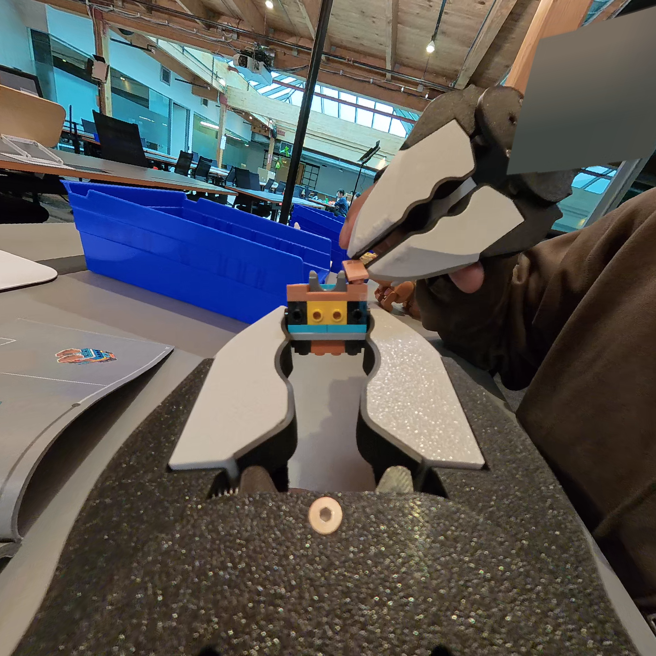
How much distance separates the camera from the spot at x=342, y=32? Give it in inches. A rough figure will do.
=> 173
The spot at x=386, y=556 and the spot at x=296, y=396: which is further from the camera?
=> spot at x=296, y=396
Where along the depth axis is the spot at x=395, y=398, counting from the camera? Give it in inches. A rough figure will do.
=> 3
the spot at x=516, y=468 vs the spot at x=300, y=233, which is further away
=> spot at x=300, y=233
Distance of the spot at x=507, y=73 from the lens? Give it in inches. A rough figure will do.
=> 157
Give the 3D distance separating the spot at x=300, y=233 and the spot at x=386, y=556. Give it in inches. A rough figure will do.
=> 19
